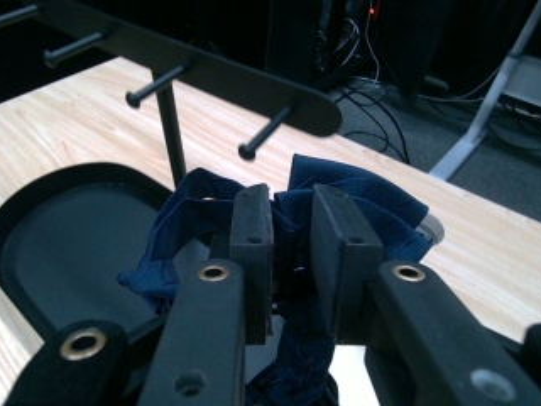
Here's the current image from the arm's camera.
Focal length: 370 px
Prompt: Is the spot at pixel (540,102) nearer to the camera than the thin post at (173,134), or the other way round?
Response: The thin post at (173,134).

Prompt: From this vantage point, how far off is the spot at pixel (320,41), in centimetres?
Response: 168.3 centimetres.

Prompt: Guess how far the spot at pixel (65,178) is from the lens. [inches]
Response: 14.7 inches.

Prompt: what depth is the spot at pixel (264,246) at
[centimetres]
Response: 7.7 centimetres.

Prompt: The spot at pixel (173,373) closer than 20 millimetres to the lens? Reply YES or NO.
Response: NO.

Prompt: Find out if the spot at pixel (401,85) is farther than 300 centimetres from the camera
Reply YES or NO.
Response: NO.

